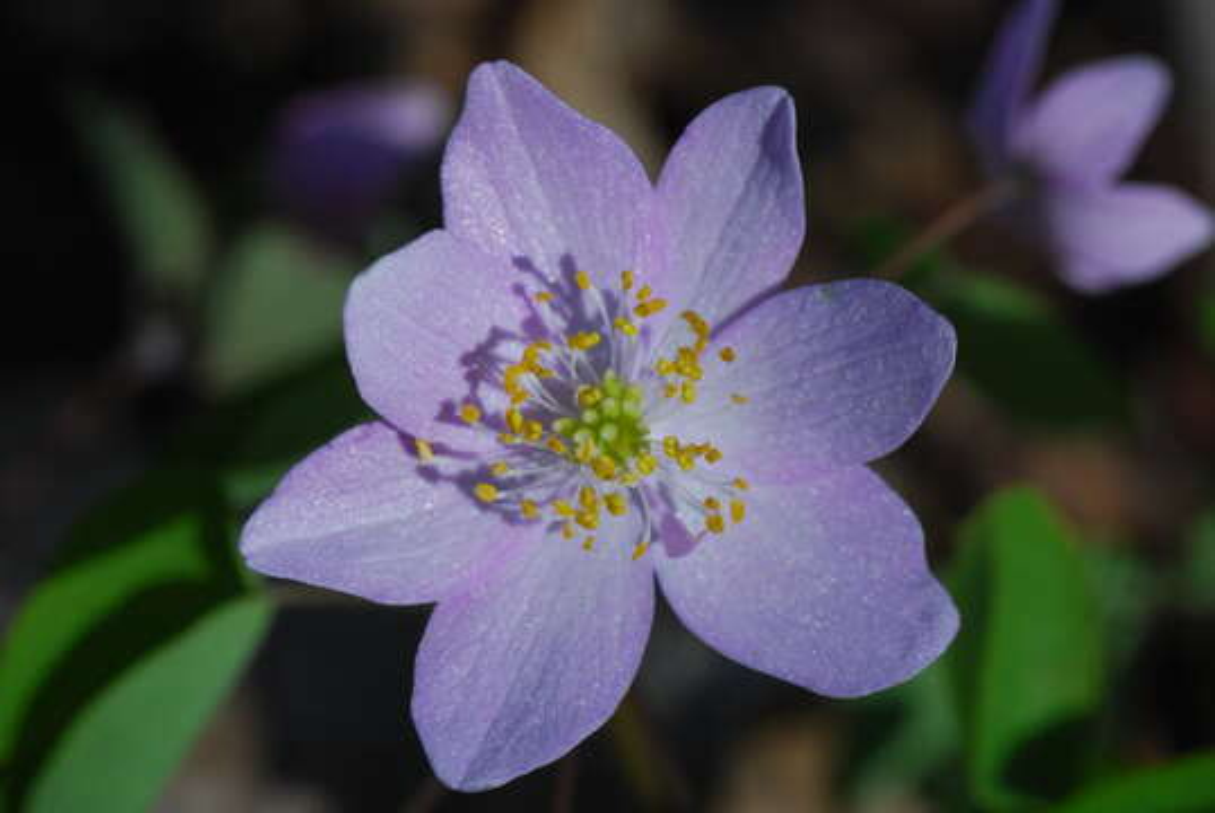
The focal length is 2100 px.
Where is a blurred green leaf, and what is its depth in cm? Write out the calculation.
Position in the image: (1010, 339)
Endpoints: (866, 224), (1112, 421)
Span in pixels = √((1112 − 866)² + (421 − 224)²) = 315 px
Real span ≈ 1.1 cm
Distance = focal length × real span ÷ span in pixels = 2100 × 1.1 ÷ 315 = 7.3 cm
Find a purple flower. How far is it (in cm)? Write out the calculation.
Position in the image: (615, 430)
Endpoints: (418, 728), (791, 105)
Span in pixels = √((791 − 418)² + (728 − 105)²) = 726 px
Real span ≈ 2.1 cm
Distance = focal length × real span ÷ span in pixels = 2100 × 2.1 ÷ 726 = 6.1 cm
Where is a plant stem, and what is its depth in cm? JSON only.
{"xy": [947, 226], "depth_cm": 6.9}
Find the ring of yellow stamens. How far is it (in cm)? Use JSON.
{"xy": [599, 418], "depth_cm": 6.4}
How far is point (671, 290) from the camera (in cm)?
6.2
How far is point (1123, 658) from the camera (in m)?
0.086
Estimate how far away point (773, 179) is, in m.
0.059
